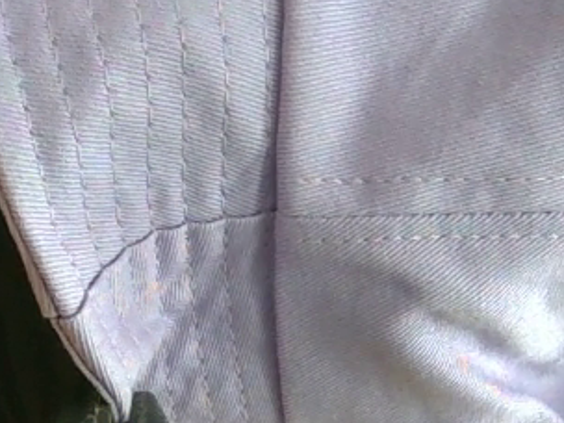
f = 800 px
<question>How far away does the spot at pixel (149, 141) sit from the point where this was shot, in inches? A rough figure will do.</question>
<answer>Roughly 5 inches</answer>
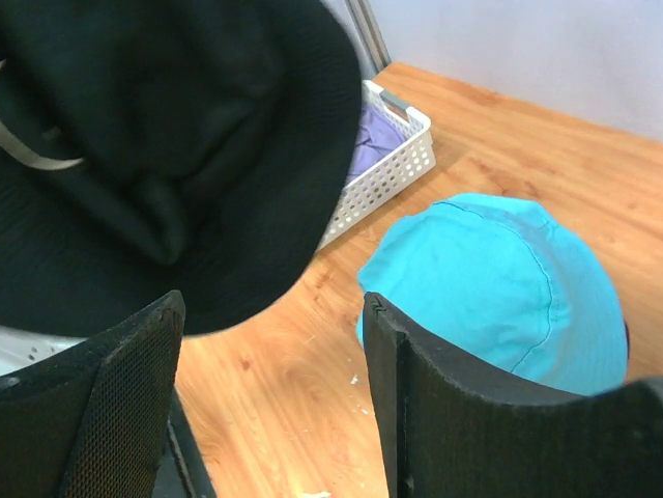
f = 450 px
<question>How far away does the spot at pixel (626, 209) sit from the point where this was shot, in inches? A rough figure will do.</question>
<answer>Roughly 22 inches</answer>
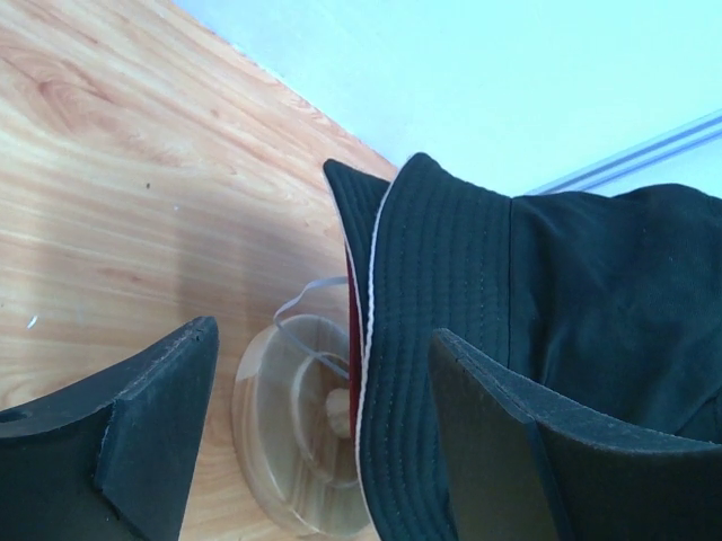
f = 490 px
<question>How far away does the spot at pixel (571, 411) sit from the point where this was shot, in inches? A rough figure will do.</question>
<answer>Roughly 3 inches</answer>
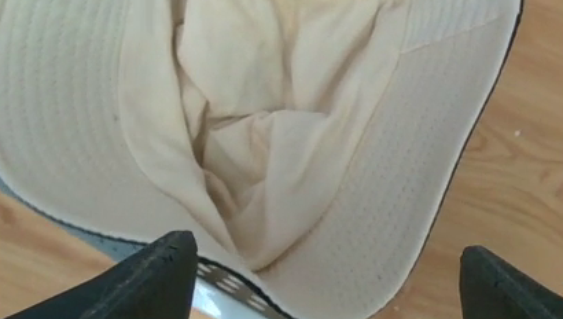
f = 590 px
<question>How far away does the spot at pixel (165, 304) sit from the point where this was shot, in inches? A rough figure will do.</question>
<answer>Roughly 5 inches</answer>
